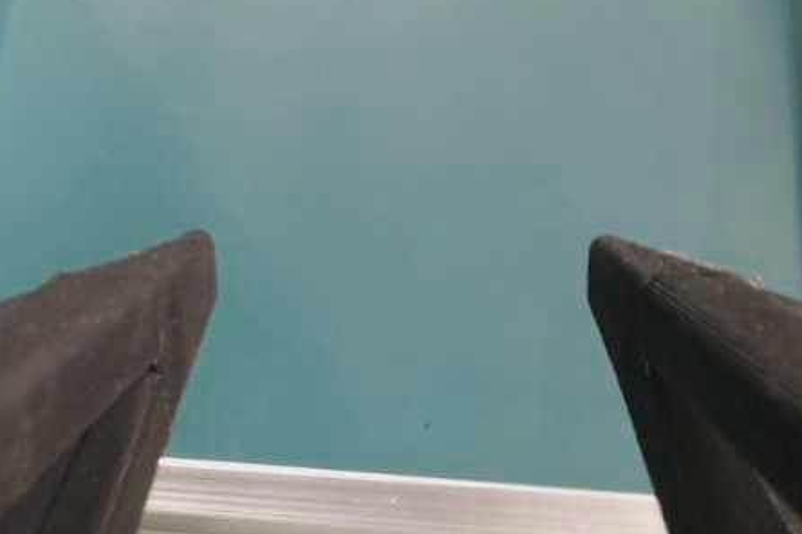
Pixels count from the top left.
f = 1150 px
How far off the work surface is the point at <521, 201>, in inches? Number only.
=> 0.0
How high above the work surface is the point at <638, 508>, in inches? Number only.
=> 1.1
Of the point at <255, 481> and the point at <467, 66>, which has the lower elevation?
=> point at <467, 66>
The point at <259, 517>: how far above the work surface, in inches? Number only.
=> 1.0
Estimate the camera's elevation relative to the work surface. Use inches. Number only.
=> 10.5
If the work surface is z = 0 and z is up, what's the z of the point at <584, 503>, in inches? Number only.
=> 1.1
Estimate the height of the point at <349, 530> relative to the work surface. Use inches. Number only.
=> 1.0
